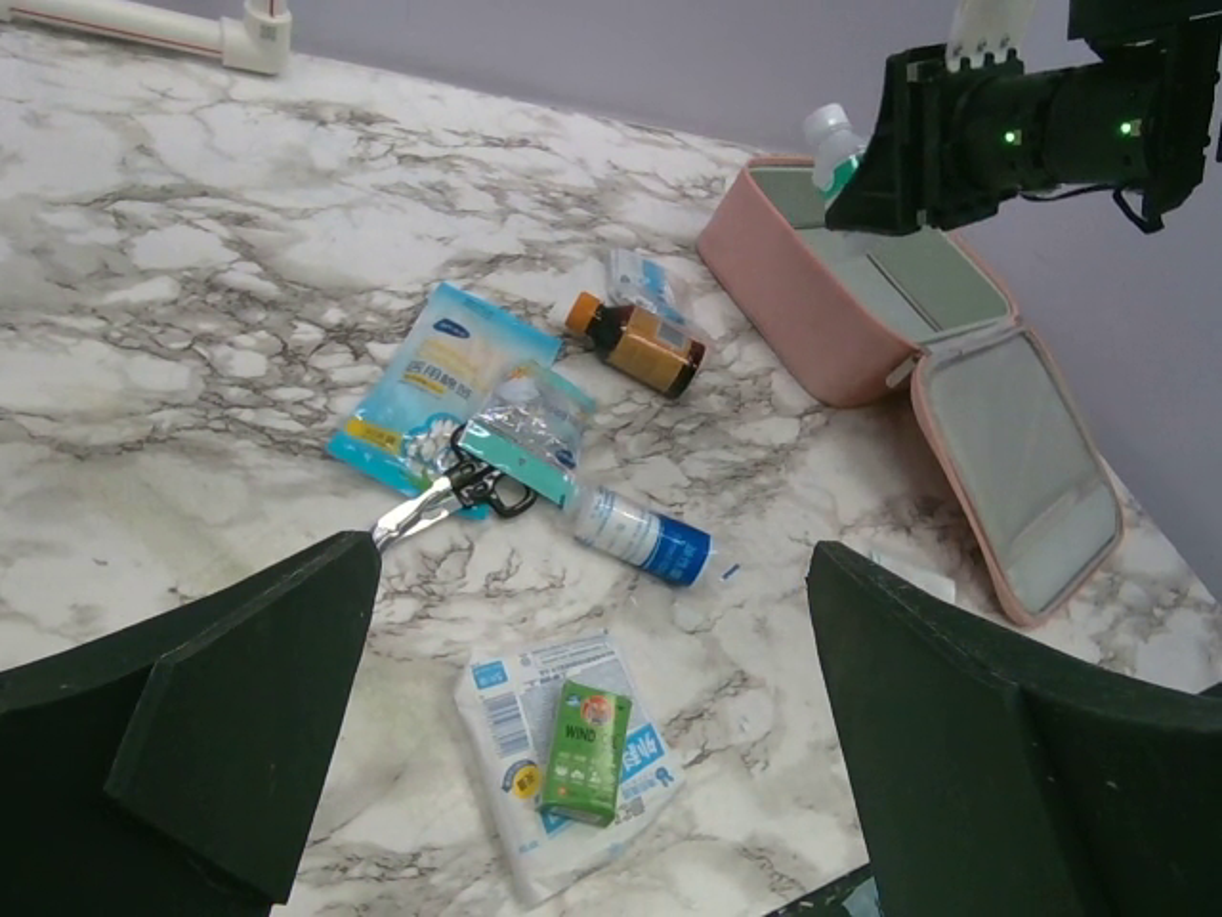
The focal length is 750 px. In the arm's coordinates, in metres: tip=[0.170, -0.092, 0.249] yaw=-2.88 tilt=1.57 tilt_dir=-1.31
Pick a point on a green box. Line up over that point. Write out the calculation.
Green box: pixel (592, 717)
Where the gripper would land: (387, 842)
Error right in the image ≈ 0.080 m
Error up in the image ≈ 0.055 m
Image right, in the arm's axes = (cos(yaw), sin(yaw)) = (cos(-2.88), sin(-2.88)) = (-0.966, -0.259)
Image up, in the arm's axes = (-sin(yaw), cos(yaw)) = (0.259, -0.966)
Move = error right * image right + error up * image up = 0.080 * (-0.966, -0.259) + 0.055 * (0.259, -0.966) = (-0.063, -0.074) m
Target = tip + move = (0.170, -0.092) + (-0.063, -0.074) = (0.107, -0.166) m
Distance to move = sqrt((-0.063)^2 + (-0.074)^2) = 0.097 m
Lined up to begin with (within 0.02 m)? 0.097 >= 0.02, so no
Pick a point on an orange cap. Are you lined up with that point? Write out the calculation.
Orange cap: pixel (587, 304)
Where the gripper would land: (387, 842)
Error right in the image ≈ 0.065 m
Error up in the image ≈ 0.344 m
Image right, in the arm's axes = (cos(yaw), sin(yaw)) = (cos(-2.88), sin(-2.88)) = (-0.966, -0.259)
Image up, in the arm's axes = (-sin(yaw), cos(yaw)) = (0.259, -0.966)
Move = error right * image right + error up * image up = 0.065 * (-0.966, -0.259) + 0.344 * (0.259, -0.966) = (0.026, -0.349) m
Target = tip + move = (0.170, -0.092) + (0.026, -0.349) = (0.196, -0.441) m
Distance to move = sqrt(0.026^2 + (-0.349)^2) = 0.350 m
Lined up (within 0.02 m)? 0.350 >= 0.02, so no
